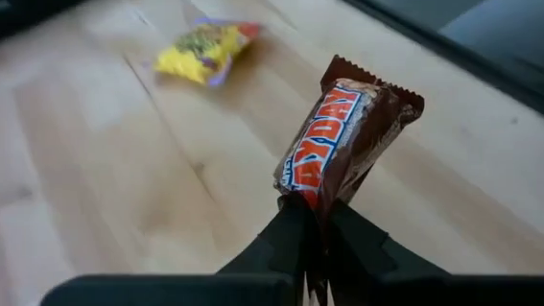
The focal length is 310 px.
[INFO] the brown PayDay bar at (345, 137) vs the point at (135, 184) farther: point at (135, 184)
[INFO] nearest to cam (the point at (11, 192)|the point at (333, 170)): point at (333, 170)
[INFO] farther from viewpoint the point at (406, 13) vs the point at (475, 271): point at (406, 13)
[INFO] estimated depth of the point at (55, 111) (centimeters): 25.3
[INFO] the point at (262, 96) z distance from camera (centimeters): 22.4
